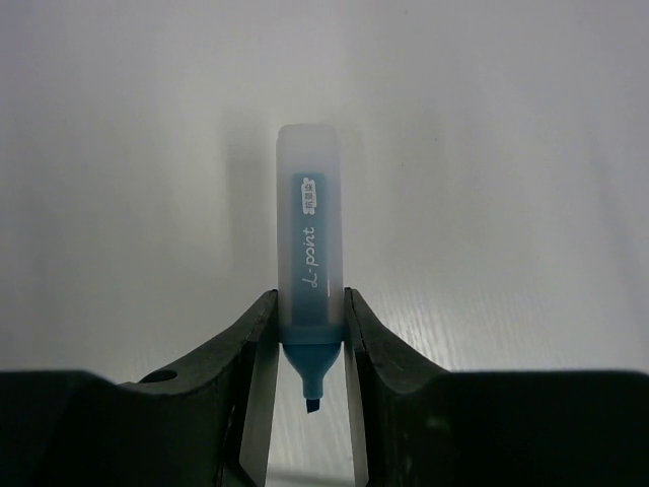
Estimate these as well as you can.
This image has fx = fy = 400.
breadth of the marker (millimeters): 22
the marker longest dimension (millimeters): 104
